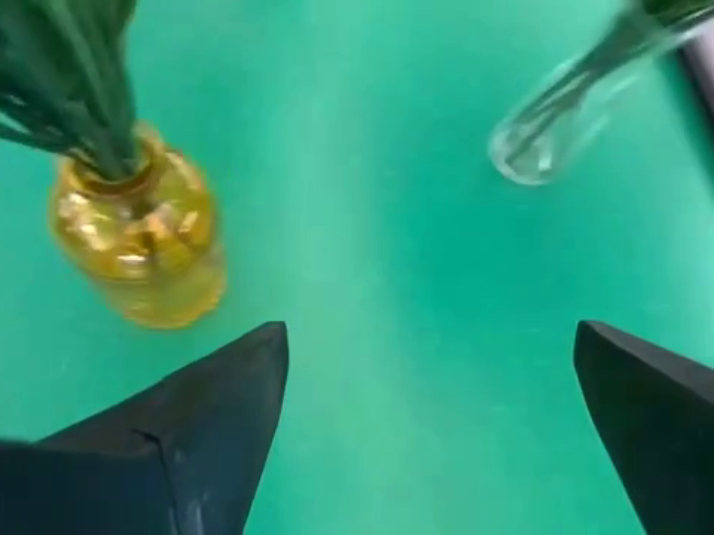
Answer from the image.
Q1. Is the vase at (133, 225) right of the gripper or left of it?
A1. Left.

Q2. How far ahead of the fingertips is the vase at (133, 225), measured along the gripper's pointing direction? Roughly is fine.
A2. 3 in.

